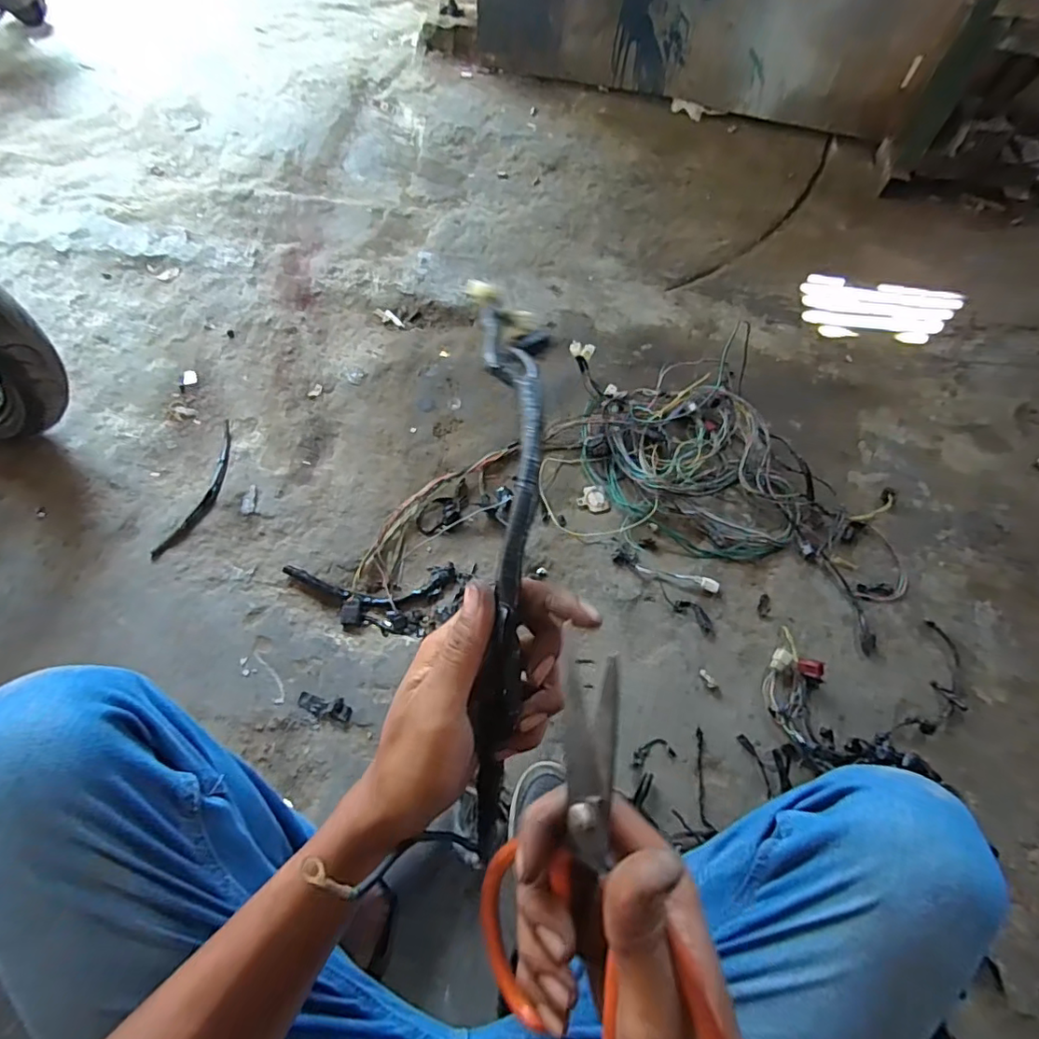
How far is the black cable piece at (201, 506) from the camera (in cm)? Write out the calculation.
Opposite edges: (230, 425), (152, 562)
Actual span ≈ 27.2 cm
Apparent span = √((230 − 152)² + (562 − 425)²) = 158 px
Focal length ≈ 550 px
Distance = focal length × actual span ÷ apparent span = 550 × 27.2 ÷ 158 = 94.7 cm
